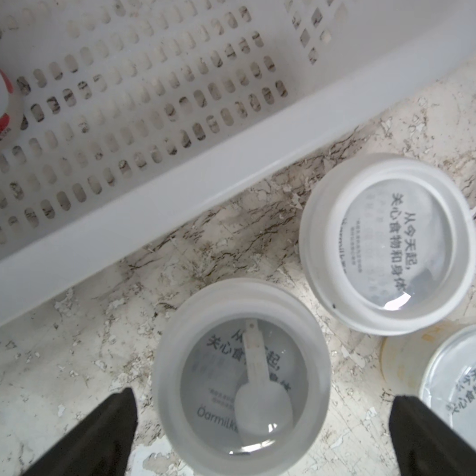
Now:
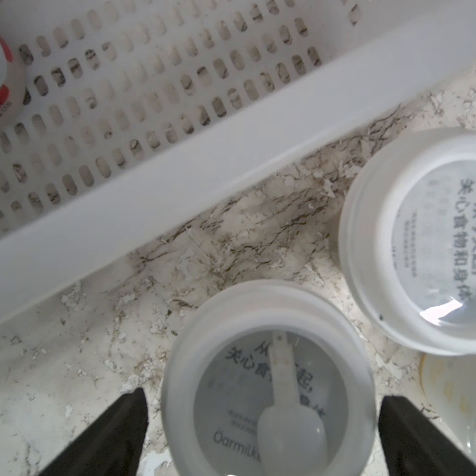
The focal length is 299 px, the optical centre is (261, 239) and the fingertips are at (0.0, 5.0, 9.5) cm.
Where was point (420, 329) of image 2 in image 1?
[363, 313]
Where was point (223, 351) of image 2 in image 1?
[204, 338]
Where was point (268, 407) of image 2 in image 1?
[243, 385]
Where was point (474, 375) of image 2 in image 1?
[418, 356]
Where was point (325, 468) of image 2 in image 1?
[290, 432]
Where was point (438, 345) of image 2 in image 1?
[378, 326]
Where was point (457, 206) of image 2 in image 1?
[391, 215]
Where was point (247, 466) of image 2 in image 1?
[226, 435]
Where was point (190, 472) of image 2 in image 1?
[178, 439]
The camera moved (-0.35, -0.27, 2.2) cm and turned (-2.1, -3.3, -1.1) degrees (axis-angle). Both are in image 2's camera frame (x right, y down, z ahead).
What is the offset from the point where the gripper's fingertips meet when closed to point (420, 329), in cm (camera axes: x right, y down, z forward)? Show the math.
Match in image 1: (363, 313)
Lens distortion: small
Corrected for the turn = (363, 313) rotated by (2.1, 3.3, 1.1) degrees = (380, 305)
Parallax in x = 380 - 420 = -40 px
Pixels from centre = 380 - 261 = 119 px
Depth = (focal length * move right - pixels from centre * move ahead) / parallax = (299 * (-0.35) - 119 * 2.2) / (-40) = (-104.65 - 261.8) / (-40) = -366.45 / (-40) = 9.2 cm
Right of the camera ≈ 4.9 cm
Down from the camera ≈ 2.6 cm
Offset = (right, down, depth) - fingertips = (4.9, 2.6, 9.2) - (0.0, 5.0, 9.5) = (4.9, -2.4, -0.3) cm
Would the fingertips close on that exact spot? no
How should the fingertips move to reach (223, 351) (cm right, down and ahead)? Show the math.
Match in image 1: (204, 338)
Lens distortion: small
Corrected for the turn = (204, 338) rotated by (2.1, 3.3, 1.1) degrees = (220, 324)
Parallax in y = 324 - 351 = -27 px
Pixels from centre = 324 - 239 = 85 px
Depth = (focal length * move down - pixels from centre * move ahead) / parallax = (299 * (-0.27) - 85 * 2.2) / (-27) = (-80.73 - 187) / (-27) = -267.73 / (-27) = 9.9 cm
Right of the camera ≈ -1.3 cm
Down from the camera ≈ 3.5 cm
Offset = (right, down, depth) - fingertips = (-1.3, 3.5, 9.9) - (0.0, 5.0, 9.5) = (-1.3, -1.5, 0.4) cm
Would the fingertips close on that exact spot? maybe
